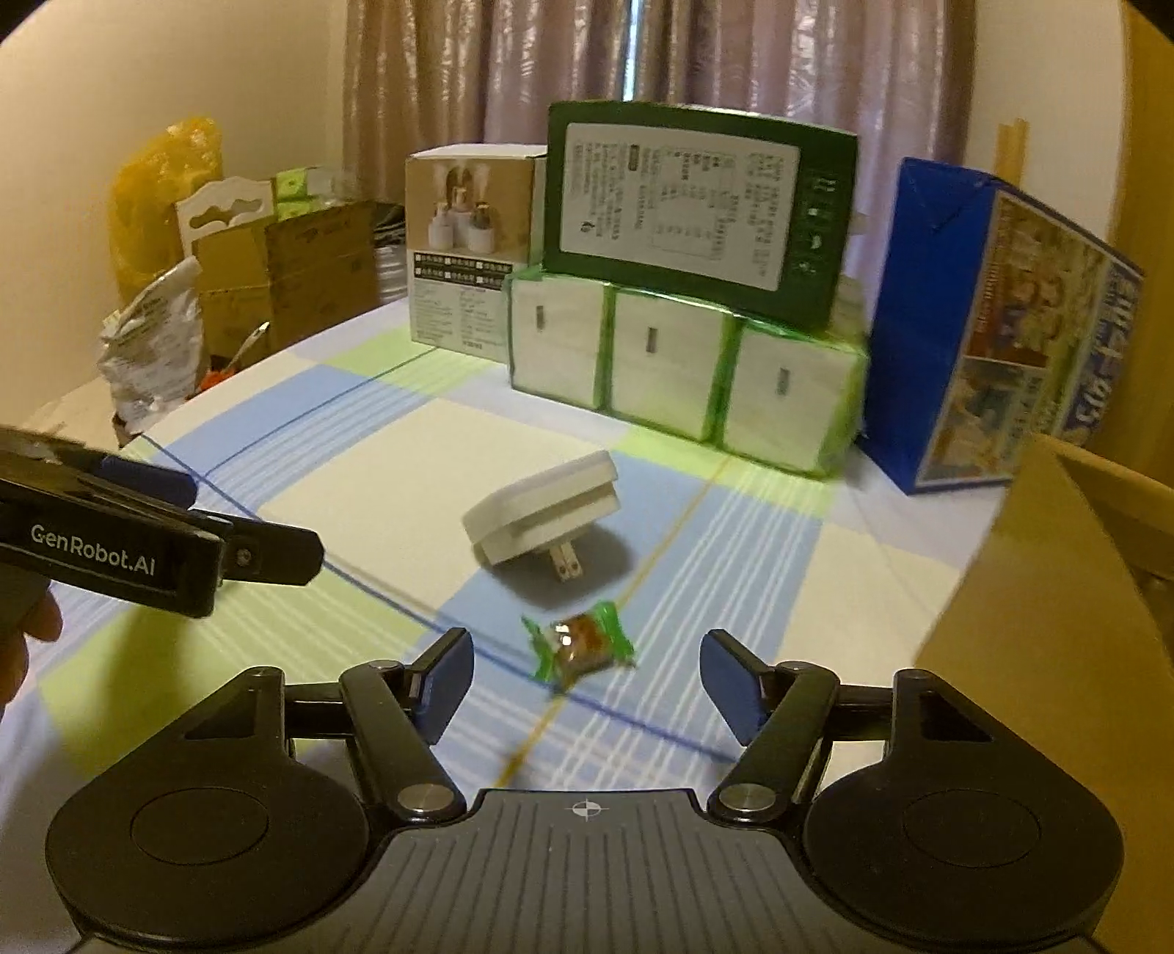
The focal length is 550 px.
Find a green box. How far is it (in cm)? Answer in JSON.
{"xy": [723, 207], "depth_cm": 28.6}
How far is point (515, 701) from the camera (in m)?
0.21
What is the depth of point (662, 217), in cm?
30.7
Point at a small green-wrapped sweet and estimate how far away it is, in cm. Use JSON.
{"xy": [572, 647], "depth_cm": 21.7}
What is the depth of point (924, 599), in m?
0.26
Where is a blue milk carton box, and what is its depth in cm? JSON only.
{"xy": [1004, 310], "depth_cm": 26.2}
